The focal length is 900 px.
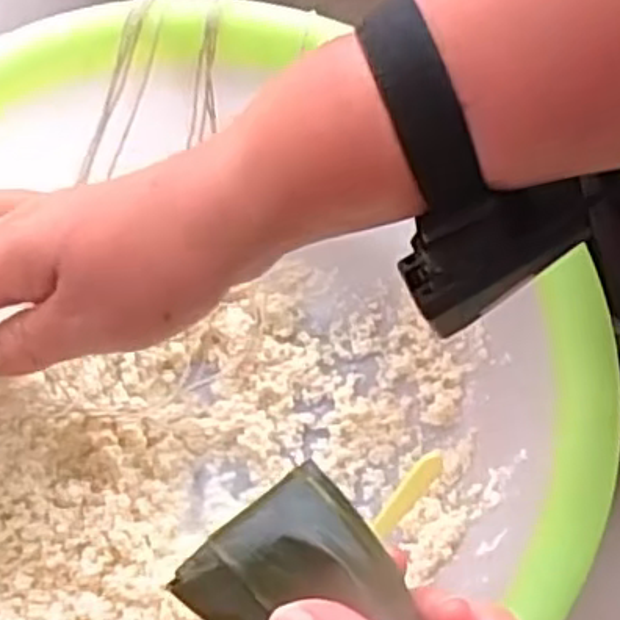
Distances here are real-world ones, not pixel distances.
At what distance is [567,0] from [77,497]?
315mm

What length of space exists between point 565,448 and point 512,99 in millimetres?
151

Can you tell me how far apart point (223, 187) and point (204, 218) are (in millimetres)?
12

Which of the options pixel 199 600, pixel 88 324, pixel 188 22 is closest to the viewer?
pixel 199 600

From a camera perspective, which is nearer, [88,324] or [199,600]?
[199,600]

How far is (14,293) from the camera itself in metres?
0.328

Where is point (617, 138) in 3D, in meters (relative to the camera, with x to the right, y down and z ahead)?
(0.099, -0.053, 0.306)

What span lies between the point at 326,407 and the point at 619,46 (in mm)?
264

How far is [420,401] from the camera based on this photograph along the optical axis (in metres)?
0.499

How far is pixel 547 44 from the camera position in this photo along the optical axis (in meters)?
0.290

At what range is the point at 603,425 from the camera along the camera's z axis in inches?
14.70

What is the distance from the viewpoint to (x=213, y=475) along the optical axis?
0.483m

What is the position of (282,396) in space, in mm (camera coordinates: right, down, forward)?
(-15, 50, 497)

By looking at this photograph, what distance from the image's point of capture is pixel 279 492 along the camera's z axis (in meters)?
0.267

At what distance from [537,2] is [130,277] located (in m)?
0.153

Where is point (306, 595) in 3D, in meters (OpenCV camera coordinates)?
(-0.001, 0.082, 0.250)

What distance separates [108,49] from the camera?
1.481 feet

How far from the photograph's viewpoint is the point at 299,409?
49.8 cm

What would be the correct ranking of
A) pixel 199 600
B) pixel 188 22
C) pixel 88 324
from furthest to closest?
pixel 188 22 > pixel 88 324 > pixel 199 600

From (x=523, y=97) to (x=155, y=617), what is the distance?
0.291 m

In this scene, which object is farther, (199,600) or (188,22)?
(188,22)

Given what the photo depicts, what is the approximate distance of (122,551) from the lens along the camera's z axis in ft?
1.456
